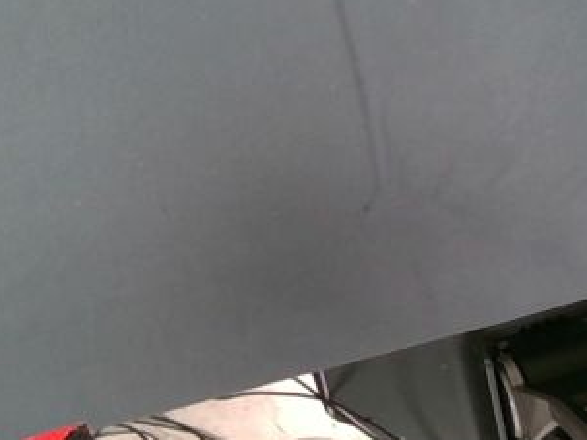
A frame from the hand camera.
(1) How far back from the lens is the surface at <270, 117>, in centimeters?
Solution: 29.6
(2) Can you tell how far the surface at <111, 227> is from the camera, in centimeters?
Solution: 30.7
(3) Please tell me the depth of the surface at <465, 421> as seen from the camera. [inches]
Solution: 38.6
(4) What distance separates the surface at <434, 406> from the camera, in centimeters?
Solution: 97.7
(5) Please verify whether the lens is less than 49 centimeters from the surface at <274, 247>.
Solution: yes
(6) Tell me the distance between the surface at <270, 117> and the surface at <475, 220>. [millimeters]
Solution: 95
